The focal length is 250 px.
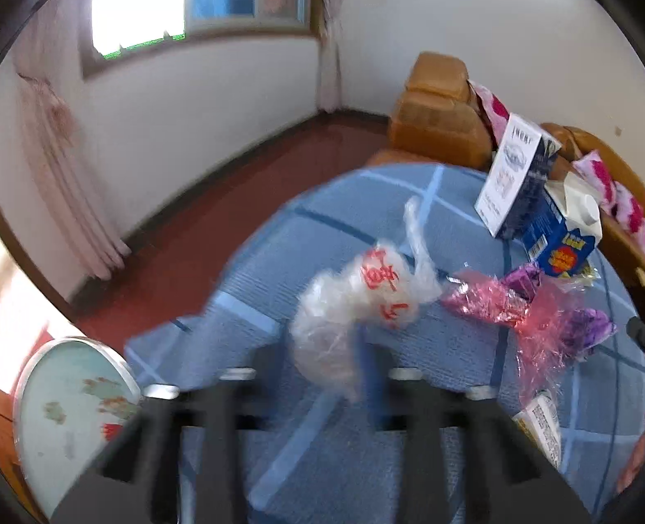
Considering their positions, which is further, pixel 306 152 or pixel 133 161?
pixel 306 152

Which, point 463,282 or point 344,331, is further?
point 463,282

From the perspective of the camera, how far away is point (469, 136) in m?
0.778

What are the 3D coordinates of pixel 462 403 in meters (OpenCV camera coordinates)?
(0.045, 0.045, 0.063)

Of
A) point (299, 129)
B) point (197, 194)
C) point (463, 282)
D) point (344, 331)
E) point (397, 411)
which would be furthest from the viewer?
point (299, 129)

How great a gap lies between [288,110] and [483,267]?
195.8cm

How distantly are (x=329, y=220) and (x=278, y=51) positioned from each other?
1776 millimetres

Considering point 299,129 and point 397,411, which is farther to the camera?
point 299,129

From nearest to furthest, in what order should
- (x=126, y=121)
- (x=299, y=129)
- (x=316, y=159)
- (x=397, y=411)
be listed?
(x=397, y=411) < (x=126, y=121) < (x=316, y=159) < (x=299, y=129)

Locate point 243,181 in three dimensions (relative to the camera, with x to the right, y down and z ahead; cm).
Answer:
(-48.1, -49.0, 143.9)

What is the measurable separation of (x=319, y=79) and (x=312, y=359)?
2.415 m

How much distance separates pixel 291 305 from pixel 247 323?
32 millimetres

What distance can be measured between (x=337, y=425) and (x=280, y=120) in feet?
6.510

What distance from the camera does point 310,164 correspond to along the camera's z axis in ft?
5.259

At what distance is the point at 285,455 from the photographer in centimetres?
10.4

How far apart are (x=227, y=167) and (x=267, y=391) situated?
1578 millimetres

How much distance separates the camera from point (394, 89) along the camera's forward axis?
1837 millimetres

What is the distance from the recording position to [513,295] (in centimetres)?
14.0

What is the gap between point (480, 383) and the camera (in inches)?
5.40

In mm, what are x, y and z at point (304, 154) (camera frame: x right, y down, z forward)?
(-127, -766, 1701)

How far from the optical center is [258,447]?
4.13 inches

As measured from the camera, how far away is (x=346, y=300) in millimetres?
127

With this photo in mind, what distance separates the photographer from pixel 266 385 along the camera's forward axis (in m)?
0.076
